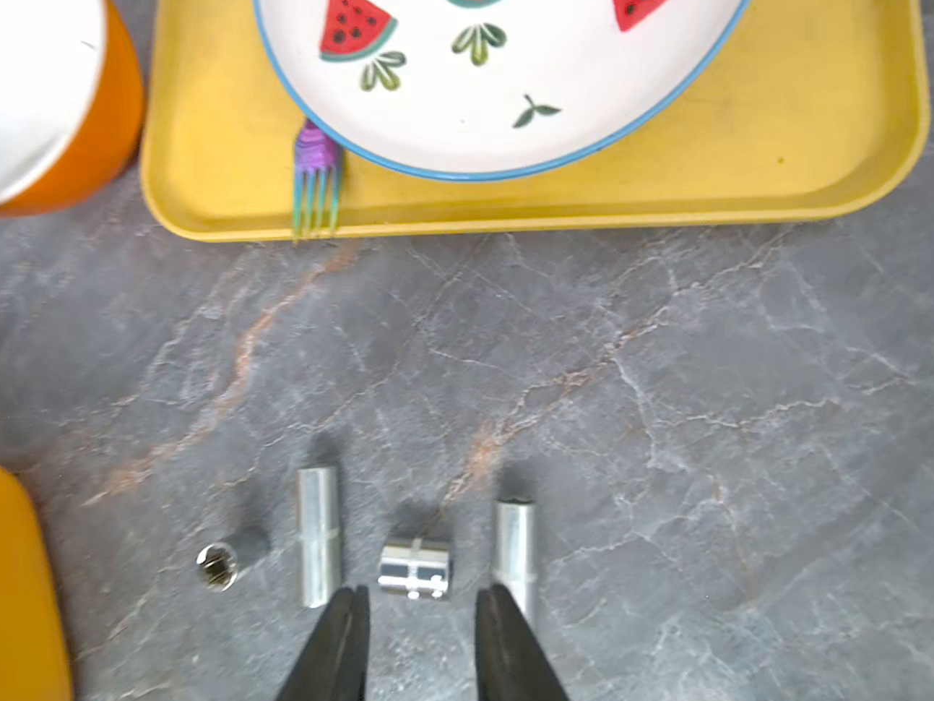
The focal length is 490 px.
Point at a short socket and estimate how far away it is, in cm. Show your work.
Location: (414, 569)
Endpoints: (379, 564), (450, 573)
Apparent size = sqrt((450 - 379)^2 + (573 - 564)^2) = 72 px
Real size: about 2.6 cm
Distance = focal length * real size / apparent size = 490 * 2.6 / 72 = 17.7 cm
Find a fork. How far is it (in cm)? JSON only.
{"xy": [316, 190], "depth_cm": 21.5}
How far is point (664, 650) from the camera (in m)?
0.17
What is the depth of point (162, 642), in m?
0.21
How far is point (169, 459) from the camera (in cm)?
22.0
